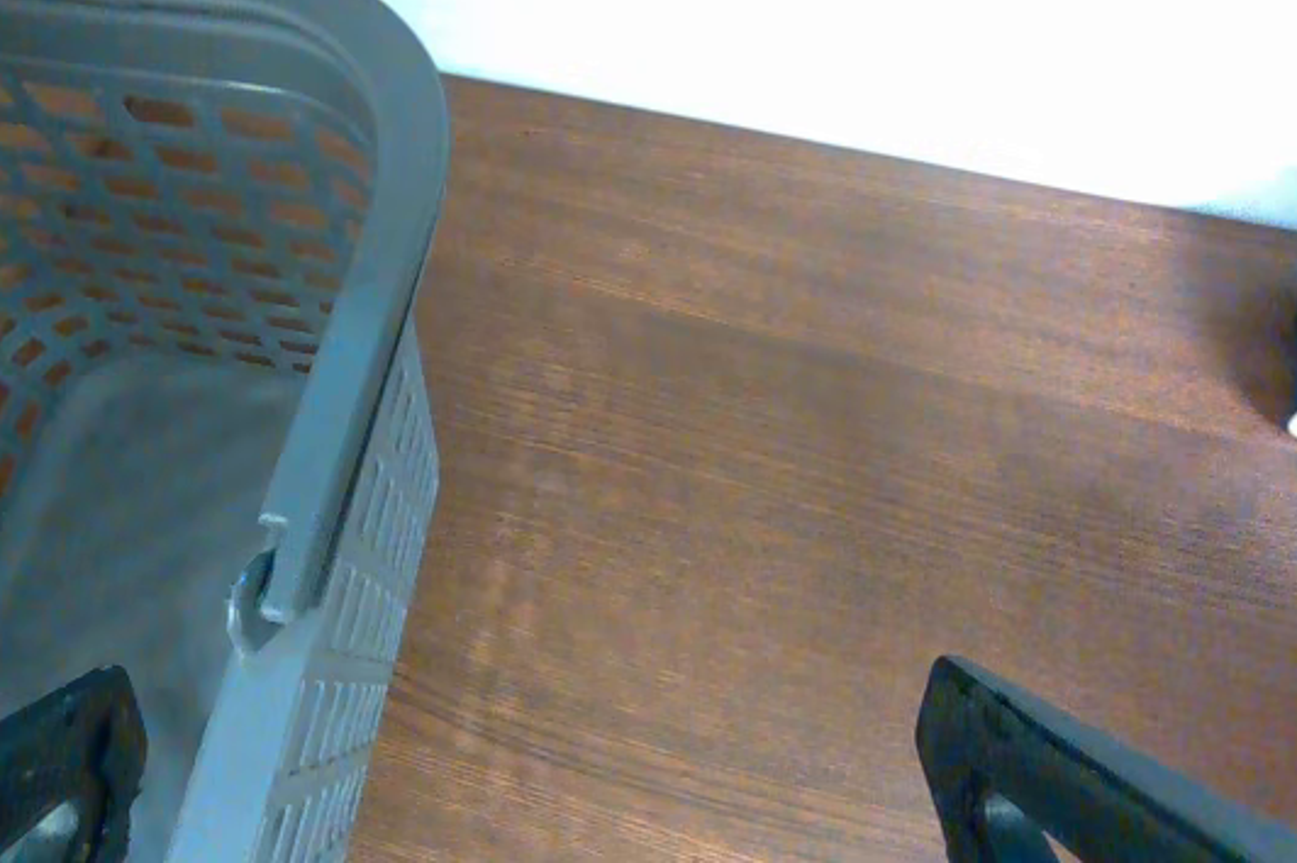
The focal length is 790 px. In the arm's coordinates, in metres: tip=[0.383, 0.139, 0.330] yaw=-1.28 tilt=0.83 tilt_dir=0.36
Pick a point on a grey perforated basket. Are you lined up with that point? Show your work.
Grey perforated basket: pixel (98, 181)
Spot straight below the gripper: (581, 730)
Error right in the image: about -0.188 m
Error up in the image: about 0.202 m
Image right, in the arm's axes = (cos(yaw), sin(yaw)) = (cos(-1.28), sin(-1.28)) = (0.287, -0.958)
Image up, in the arm's axes = (-sin(yaw), cos(yaw)) = (0.958, 0.287)
Move = error right * image right + error up * image up = -0.188 * (0.287, -0.958) + 0.202 * (0.958, 0.287) = (0.140, 0.238) m
New position = tip + move = (0.383, 0.139) + (0.140, 0.238) = (0.523, 0.377) m
Length of the move = sqrt(0.140^2 + 0.238^2) = 0.276 m
Lined up (within 0.02 m)? 0.276 >= 0.02, so no
